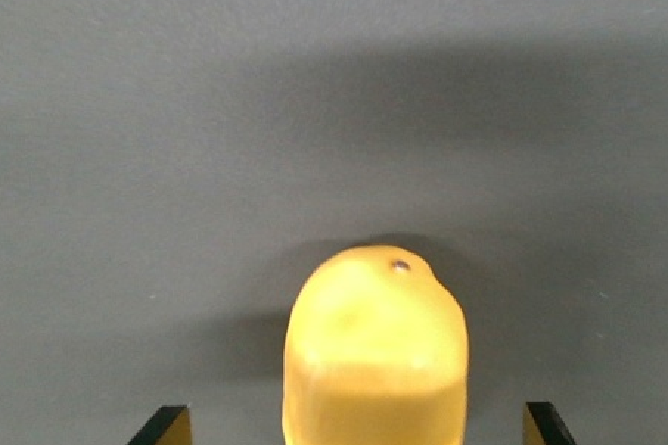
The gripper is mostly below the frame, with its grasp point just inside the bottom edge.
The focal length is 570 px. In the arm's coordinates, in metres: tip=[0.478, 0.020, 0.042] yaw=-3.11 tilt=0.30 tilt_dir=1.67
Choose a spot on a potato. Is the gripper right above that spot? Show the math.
Potato: at (376, 352)
Going straight down, the gripper lands at: (359, 441)
Gap right in the picture ≈ 0.005 m
Gap up in the picture ≈ 0.029 m
Picture right, in the arm's axes = (cos(yaw), sin(yaw)) = (cos(-3.11), sin(-3.11)) = (-1.000, -0.032)
Picture up, in the arm's axes = (-sin(yaw), cos(yaw)) = (0.032, -1.000)
Move = gap right · picture right + gap up · picture up = 0.005 · (-1.000, -0.032) + 0.029 · (0.032, -1.000) = (-0.004, -0.029) m
Goal = tip + move = (0.478, 0.020) + (-0.004, -0.029) = (0.474, -0.009) m
Distance to move = √((-0.004)² + (-0.029)²) = 0.029 m
Lined up (within 0.02 m)? 0.029 ≥ 0.02, so no
